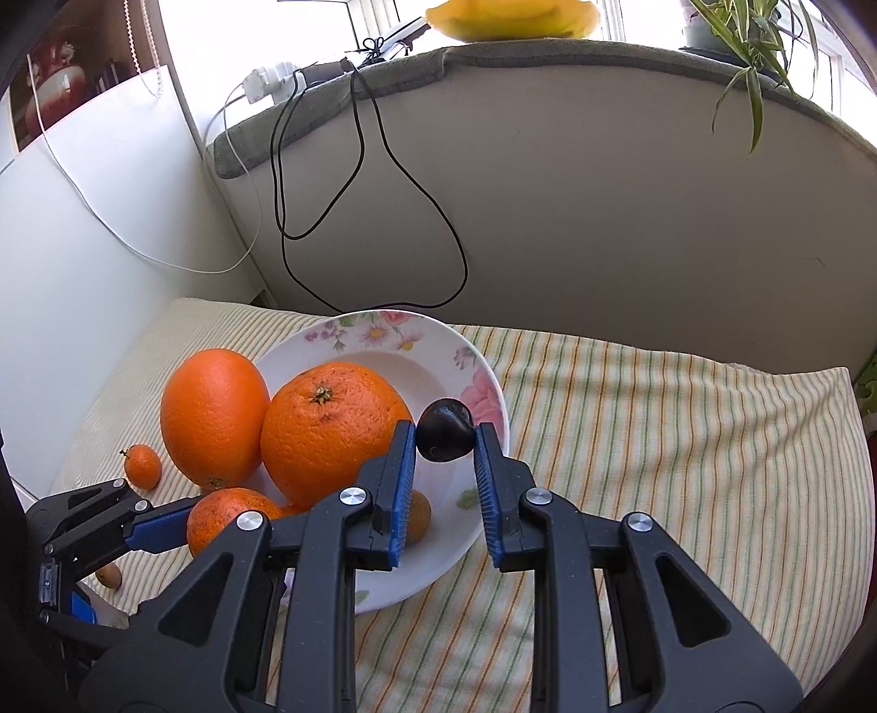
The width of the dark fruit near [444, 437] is 2 cm.
